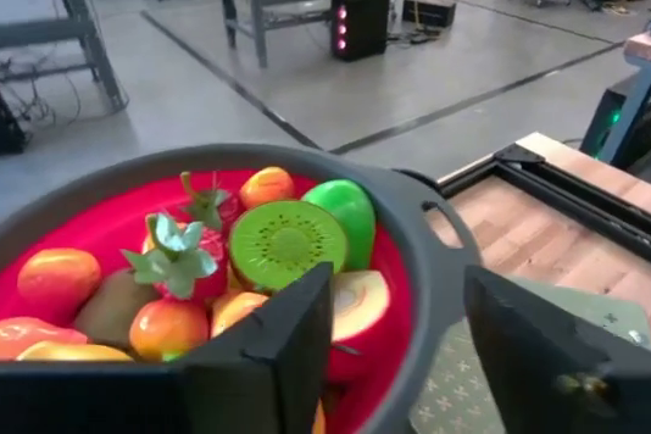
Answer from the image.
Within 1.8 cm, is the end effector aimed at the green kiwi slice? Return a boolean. False
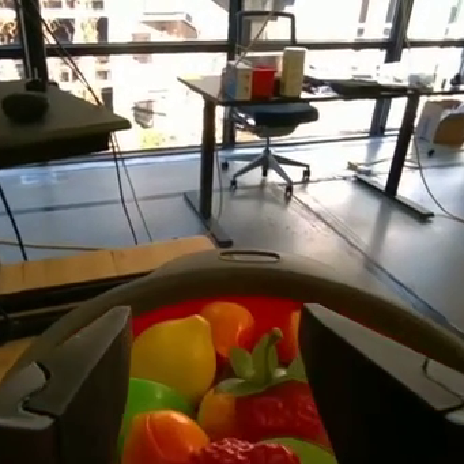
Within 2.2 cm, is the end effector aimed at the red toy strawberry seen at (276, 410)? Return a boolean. False
